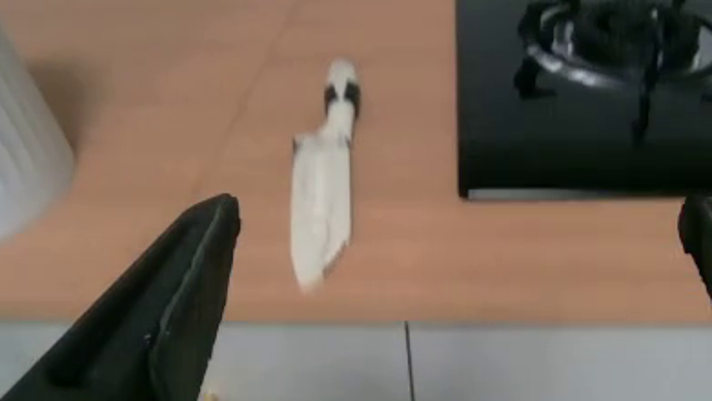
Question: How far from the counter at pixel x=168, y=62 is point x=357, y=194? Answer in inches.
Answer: 11.8 inches.

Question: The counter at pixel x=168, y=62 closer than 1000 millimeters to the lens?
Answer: Yes.

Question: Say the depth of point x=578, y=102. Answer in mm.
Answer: 486 millimeters.

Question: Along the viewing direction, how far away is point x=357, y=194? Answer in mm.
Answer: 426 millimeters.

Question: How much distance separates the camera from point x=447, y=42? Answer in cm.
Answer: 59.5 centimeters.

